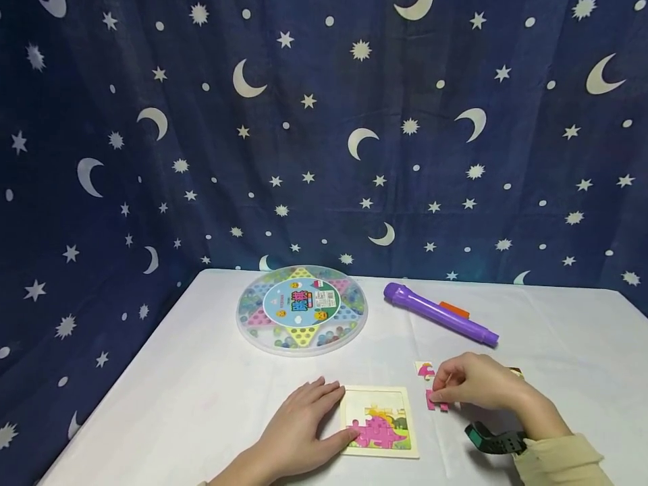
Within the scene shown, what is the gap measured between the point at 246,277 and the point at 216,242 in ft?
0.432

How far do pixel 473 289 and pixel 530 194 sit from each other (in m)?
0.257

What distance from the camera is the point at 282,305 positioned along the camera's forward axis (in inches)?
26.85

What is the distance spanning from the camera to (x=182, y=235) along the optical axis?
30.31 inches

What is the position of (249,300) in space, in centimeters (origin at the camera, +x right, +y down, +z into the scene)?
(-16.7, 14.4, 70.4)

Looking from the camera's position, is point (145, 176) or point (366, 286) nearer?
point (145, 176)

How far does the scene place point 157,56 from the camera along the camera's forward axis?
0.572 m

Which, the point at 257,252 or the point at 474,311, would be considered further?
the point at 257,252

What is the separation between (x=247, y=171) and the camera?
2.254ft

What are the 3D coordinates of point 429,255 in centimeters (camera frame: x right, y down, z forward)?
(24.9, 3.2, 75.5)

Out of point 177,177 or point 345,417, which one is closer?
point 345,417

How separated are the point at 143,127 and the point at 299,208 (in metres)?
0.356

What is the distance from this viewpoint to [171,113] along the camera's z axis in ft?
2.055

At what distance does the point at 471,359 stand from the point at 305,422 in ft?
0.844

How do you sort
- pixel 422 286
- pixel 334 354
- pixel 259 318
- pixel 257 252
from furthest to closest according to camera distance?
pixel 257 252, pixel 422 286, pixel 259 318, pixel 334 354

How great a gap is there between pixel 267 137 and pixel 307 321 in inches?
16.69

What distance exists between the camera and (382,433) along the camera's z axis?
1.514 feet

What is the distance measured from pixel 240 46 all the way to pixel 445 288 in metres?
0.686

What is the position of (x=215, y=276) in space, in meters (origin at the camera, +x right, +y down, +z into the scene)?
(-0.280, 0.095, 0.807)

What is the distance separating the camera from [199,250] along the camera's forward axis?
818mm

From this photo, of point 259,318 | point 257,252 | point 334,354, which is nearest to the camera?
point 334,354

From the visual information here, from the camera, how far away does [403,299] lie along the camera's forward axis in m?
0.683

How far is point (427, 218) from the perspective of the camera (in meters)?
0.712
